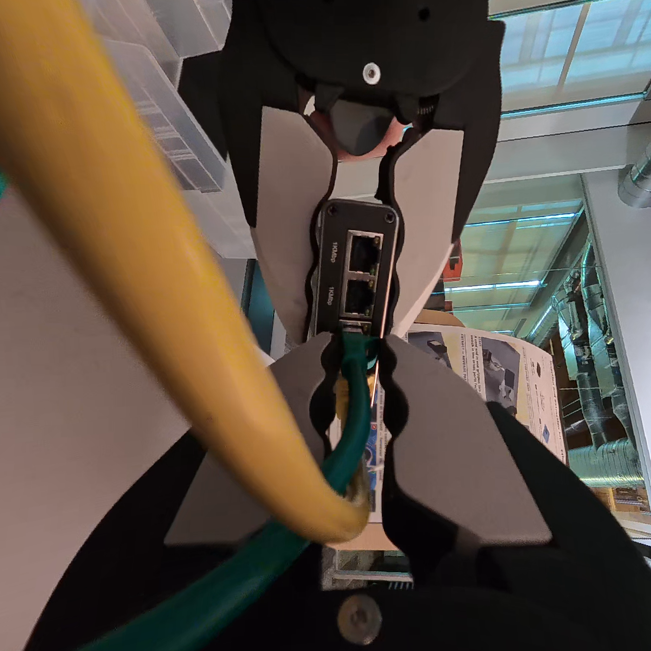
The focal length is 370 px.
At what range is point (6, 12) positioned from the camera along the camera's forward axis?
0.031 m

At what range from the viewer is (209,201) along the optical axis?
42.5cm

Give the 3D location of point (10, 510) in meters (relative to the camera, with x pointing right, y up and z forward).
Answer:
(-0.205, -0.124, 0.261)

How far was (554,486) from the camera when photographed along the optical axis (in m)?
0.066

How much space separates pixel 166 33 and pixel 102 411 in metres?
0.412

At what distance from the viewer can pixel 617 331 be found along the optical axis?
8.365 ft

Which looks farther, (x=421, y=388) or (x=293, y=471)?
(x=421, y=388)

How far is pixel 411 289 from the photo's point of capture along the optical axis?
15.8 centimetres

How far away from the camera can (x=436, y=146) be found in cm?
14.1

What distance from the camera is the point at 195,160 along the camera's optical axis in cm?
37.0

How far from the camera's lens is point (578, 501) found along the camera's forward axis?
6.3 centimetres

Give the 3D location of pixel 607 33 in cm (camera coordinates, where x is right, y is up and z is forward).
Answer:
(196.1, 200.4, 256.7)

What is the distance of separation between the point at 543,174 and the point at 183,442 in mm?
3734

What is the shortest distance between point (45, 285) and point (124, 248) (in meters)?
0.328

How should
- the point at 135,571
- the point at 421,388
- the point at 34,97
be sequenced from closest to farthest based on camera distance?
the point at 34,97 < the point at 135,571 < the point at 421,388

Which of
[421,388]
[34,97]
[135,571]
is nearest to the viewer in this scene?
[34,97]

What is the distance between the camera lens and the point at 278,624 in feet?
0.155

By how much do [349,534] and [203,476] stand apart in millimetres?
32

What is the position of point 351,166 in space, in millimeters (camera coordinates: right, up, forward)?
(269, 1431, 3547)

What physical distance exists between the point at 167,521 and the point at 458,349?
53.6cm

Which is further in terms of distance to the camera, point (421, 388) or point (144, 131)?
point (421, 388)
